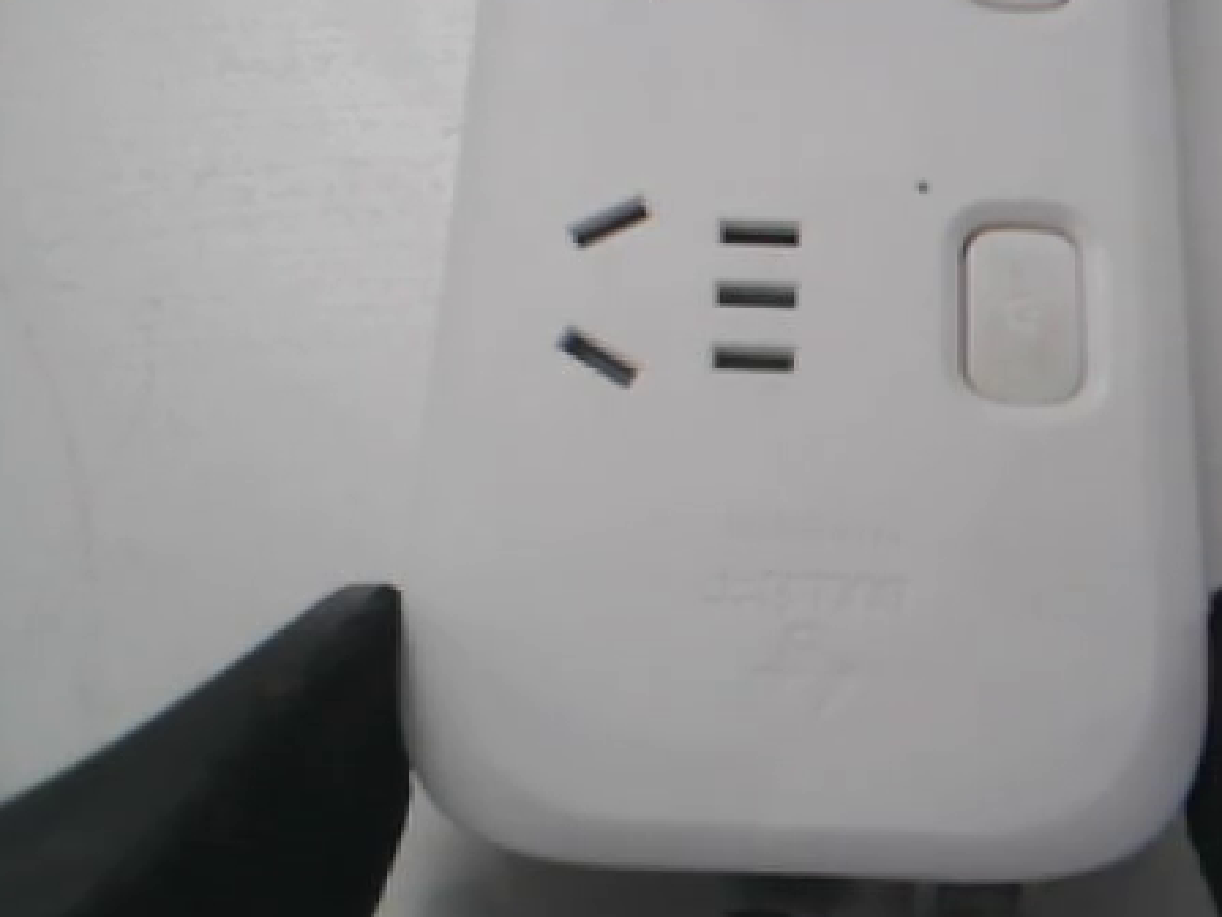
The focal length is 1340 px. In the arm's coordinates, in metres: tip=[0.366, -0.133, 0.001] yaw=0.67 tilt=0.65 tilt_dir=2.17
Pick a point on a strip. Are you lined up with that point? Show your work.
Strip: at (806, 468)
Where the gripper would land if it went straight down: (815, 737)
Error right in the picture ≈ -0.002 m
Error up in the picture ≈ 0.022 m
Picture right, in the arm's axes = (cos(yaw), sin(yaw)) = (cos(0.67), sin(0.67)) = (0.784, 0.621)
Picture up, in the arm's axes = (-sin(yaw), cos(yaw)) = (-0.621, 0.784)
Move = error right · picture right + error up · picture up = -0.002 · (0.784, 0.621) + 0.022 · (-0.621, 0.784) = (-0.015, 0.016) m
New position = tip + move = (0.366, -0.133) + (-0.015, 0.016) = (0.351, -0.117) m
Distance to move = √((-0.015)² + 0.016²) = 0.022 m
Lined up (within 0.02 m)? 0.022 ≥ 0.02, so no
